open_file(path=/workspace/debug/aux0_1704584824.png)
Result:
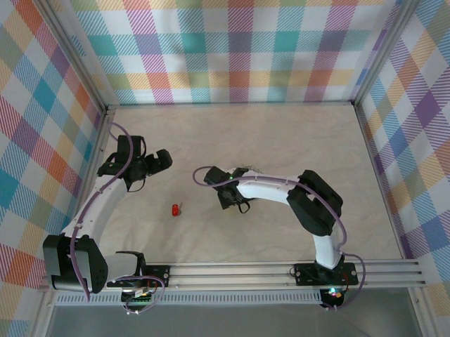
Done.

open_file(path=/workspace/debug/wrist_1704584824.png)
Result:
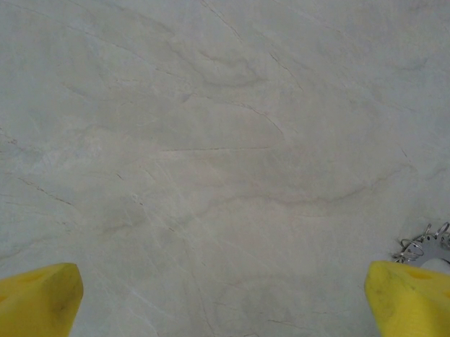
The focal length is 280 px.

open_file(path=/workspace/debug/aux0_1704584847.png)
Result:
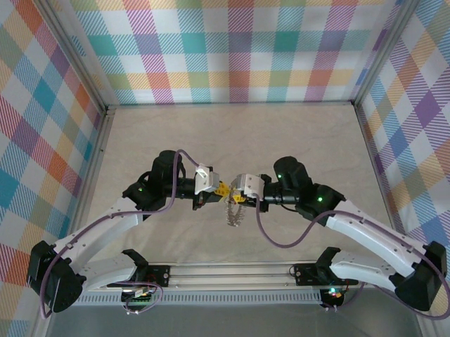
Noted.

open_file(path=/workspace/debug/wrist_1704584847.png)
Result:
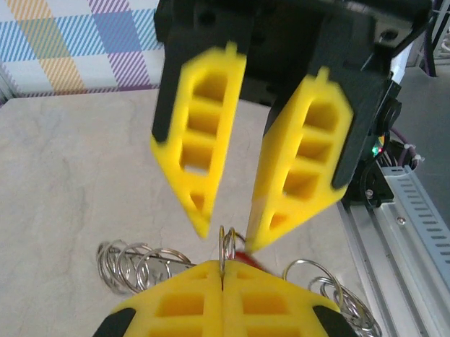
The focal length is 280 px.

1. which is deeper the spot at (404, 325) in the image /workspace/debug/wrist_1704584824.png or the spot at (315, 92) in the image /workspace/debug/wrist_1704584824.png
spot at (315, 92) in the image /workspace/debug/wrist_1704584824.png
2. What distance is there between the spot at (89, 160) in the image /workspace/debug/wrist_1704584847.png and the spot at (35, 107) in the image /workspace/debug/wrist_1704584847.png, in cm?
28.7
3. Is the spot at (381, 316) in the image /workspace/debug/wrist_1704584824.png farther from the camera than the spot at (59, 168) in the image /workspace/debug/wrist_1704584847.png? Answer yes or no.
no
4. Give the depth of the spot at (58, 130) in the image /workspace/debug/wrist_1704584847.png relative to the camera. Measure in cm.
58.6
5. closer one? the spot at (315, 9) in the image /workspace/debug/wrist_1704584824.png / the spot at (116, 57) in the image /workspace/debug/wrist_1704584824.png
spot at (116, 57) in the image /workspace/debug/wrist_1704584824.png
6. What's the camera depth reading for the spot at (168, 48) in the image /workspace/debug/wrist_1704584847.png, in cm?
8.9
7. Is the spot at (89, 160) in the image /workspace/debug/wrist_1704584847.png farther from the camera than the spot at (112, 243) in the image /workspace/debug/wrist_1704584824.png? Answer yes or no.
yes
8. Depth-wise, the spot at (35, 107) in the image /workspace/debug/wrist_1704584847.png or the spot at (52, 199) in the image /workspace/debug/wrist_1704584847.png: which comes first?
spot at (52, 199) in the image /workspace/debug/wrist_1704584847.png
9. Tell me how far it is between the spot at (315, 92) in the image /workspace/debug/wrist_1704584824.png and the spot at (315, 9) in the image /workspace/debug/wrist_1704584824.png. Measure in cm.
10.0
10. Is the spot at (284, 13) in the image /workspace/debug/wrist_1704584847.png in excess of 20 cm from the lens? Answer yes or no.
no
